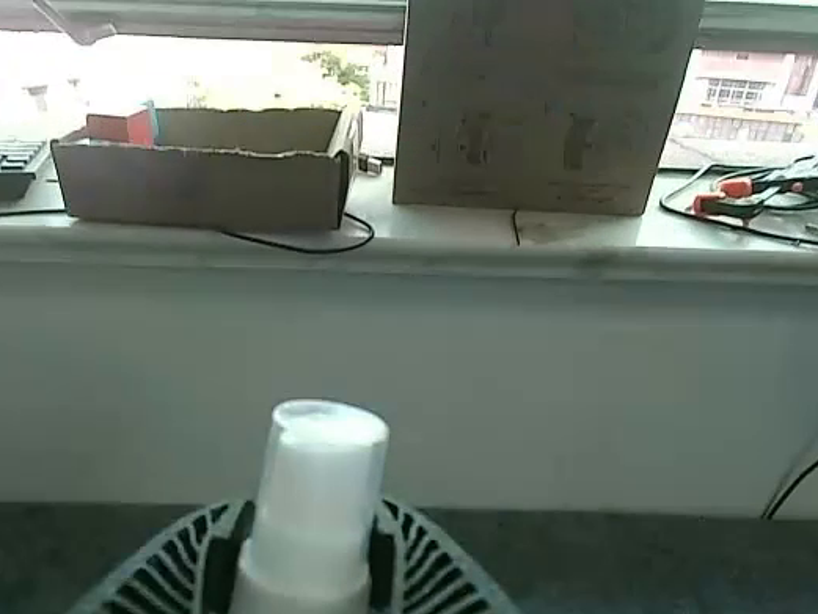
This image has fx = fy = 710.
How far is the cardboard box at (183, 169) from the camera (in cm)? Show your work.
Physical size: about 18.3 cm
Endpoints: (57, 169), (354, 169)
Size in the image = 354 - 57 = 297 px
Distance = focal length * physical size / size in the image = 710 * 18.3 / 297 = 43.7 cm
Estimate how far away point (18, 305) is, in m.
0.52
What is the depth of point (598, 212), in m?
0.51
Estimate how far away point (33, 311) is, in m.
0.52
